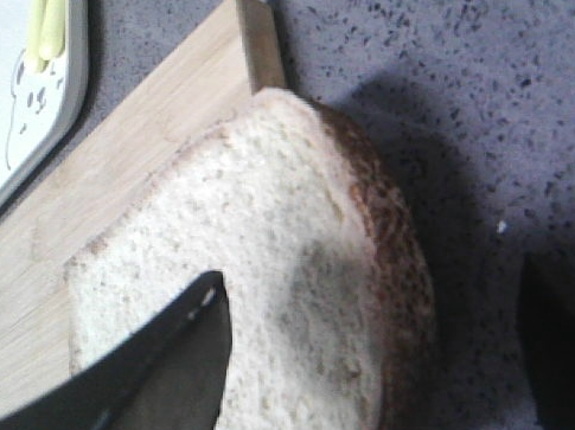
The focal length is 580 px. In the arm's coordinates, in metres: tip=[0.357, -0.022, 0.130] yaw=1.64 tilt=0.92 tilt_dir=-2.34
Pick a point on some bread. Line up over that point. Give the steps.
Bread: pixel (282, 201)
Going straight down, the gripper lands at: (382, 307)
Error right in the picture ≈ -0.029 m
Error up in the picture ≈ 0.025 m
Picture right, in the arm's axes = (cos(yaw), sin(yaw)) = (cos(1.64), sin(1.64)) = (-0.069, 0.998)
Picture up, in the arm's axes = (-sin(yaw), cos(yaw)) = (-0.998, -0.069)
Move = error right * picture right + error up * picture up = -0.029 * (-0.069, 0.998) + 0.025 * (-0.998, -0.069) = (-0.023, -0.031) m
New position = tip + move = (0.357, -0.022) + (-0.023, -0.031) = (0.334, -0.053) m
Distance to move = sqrt((-0.023)^2 + (-0.031)^2) = 0.039 m
Lined up before moving (within 0.02 m)? 0.039 >= 0.02, so no
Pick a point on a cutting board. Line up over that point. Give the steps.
Cutting board: pixel (200, 87)
Going straight down, the gripper lands at: (382, 307)
Error right in the picture ≈ -0.097 m
Error up in the picture ≈ 0.079 m
Picture right, in the arm's axes = (cos(yaw), sin(yaw)) = (cos(1.64), sin(1.64)) = (-0.069, 0.998)
Picture up, in the arm's axes = (-sin(yaw), cos(yaw)) = (-0.998, -0.069)
Move = error right * picture right + error up * picture up = -0.097 * (-0.069, 0.998) + 0.079 * (-0.998, -0.069) = (-0.072, -0.102) m
New position = tip + move = (0.357, -0.022) + (-0.072, -0.102) = (0.285, -0.124) m
Distance to move = sqrt((-0.072)^2 + (-0.102)^2) = 0.125 m
Lined up before moving (within 0.02 m)? 0.125 >= 0.02, so no
